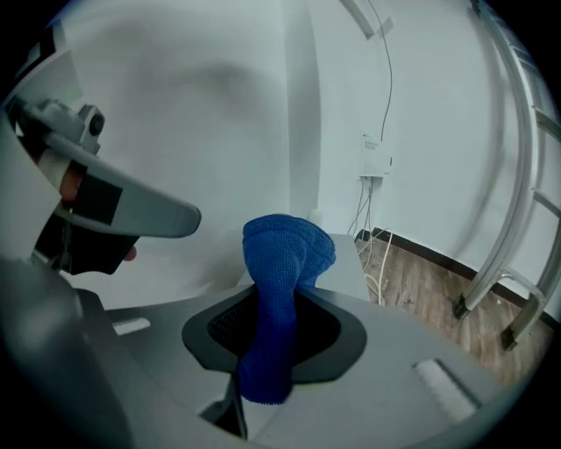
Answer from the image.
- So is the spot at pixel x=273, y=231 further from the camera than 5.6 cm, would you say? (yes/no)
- yes
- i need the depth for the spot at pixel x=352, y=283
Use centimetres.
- 20 cm or so.
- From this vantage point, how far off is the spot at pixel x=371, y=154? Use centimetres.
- 53 cm or so.
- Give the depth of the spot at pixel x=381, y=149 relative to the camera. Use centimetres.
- Depth: 54 cm.
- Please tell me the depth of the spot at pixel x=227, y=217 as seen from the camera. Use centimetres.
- Roughly 33 cm from the viewpoint.
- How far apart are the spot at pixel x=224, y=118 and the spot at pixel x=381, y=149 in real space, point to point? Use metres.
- Roughly 0.72 m.
